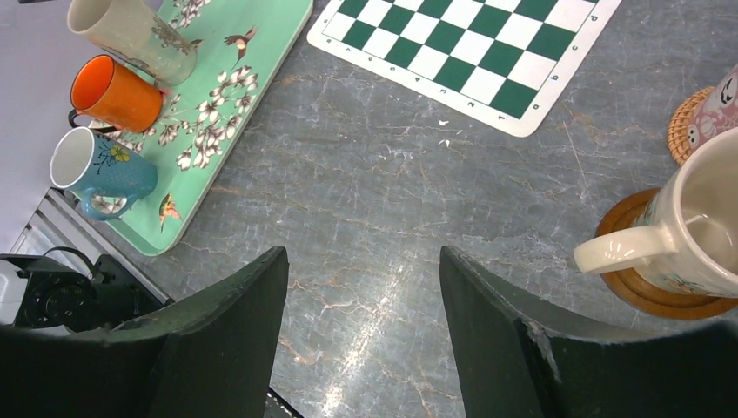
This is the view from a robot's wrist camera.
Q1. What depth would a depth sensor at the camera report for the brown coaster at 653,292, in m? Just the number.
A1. 0.30

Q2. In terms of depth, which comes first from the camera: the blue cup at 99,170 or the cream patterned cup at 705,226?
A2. cream patterned cup

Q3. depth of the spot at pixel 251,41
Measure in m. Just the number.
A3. 0.56

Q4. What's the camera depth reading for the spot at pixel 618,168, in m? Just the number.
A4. 0.35

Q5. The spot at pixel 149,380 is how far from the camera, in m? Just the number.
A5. 0.06

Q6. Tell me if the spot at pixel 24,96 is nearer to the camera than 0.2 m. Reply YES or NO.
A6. NO

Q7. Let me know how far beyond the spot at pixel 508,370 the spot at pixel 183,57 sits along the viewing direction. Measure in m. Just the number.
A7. 0.48

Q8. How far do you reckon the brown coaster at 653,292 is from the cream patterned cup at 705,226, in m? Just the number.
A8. 0.07

